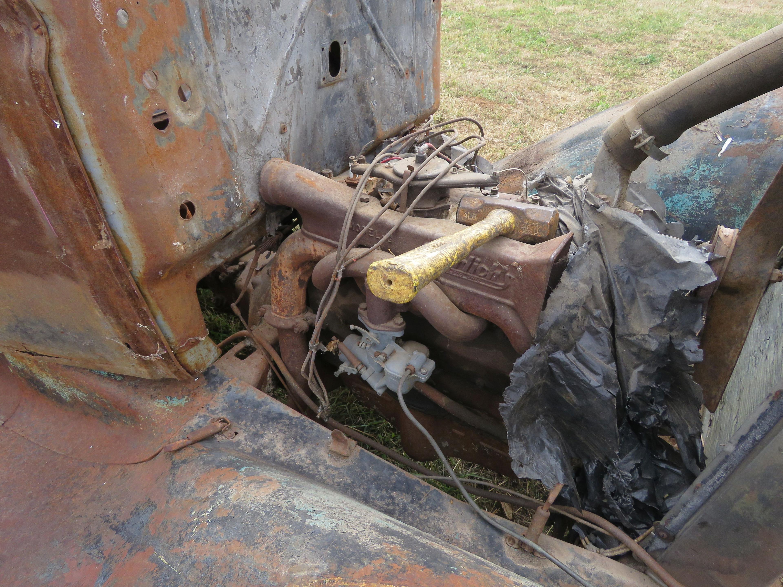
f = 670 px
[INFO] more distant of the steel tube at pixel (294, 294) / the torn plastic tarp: The steel tube
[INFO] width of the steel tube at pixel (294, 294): 54 mm
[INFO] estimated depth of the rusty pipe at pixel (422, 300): 894 mm
